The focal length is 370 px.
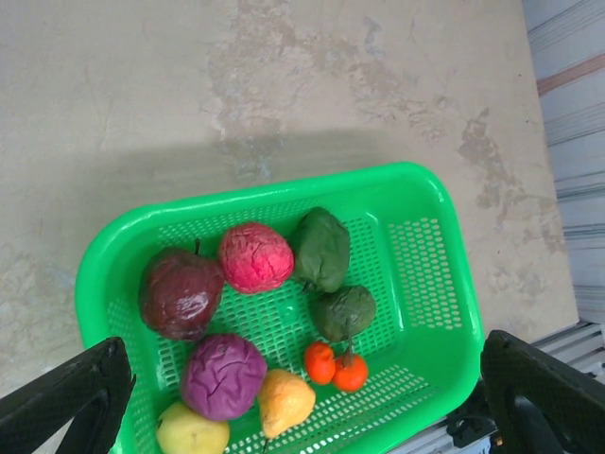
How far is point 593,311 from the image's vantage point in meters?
0.692

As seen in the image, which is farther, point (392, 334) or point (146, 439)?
point (392, 334)

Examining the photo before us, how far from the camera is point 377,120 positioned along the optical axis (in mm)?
507

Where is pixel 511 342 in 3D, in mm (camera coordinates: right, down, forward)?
(48, 26, 82)

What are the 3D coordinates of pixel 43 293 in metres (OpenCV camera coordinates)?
(-0.224, 0.061, 0.321)

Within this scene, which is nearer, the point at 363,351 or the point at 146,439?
the point at 146,439

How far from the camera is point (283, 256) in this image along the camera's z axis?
13.55 inches

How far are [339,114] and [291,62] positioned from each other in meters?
0.089

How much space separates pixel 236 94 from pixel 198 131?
0.067m

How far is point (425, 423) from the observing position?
36.6 centimetres

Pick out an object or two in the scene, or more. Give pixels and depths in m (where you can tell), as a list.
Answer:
- green mesh basket (421,190)
- beige worktop (141,95): 0.375 m

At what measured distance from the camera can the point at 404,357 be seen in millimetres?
460

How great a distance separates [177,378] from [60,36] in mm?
347

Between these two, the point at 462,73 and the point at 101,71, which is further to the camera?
the point at 462,73

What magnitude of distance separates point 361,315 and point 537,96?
23.04 inches

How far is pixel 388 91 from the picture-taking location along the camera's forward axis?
52.2cm

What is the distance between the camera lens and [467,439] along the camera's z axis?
0.500m

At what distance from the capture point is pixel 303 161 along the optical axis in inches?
17.70
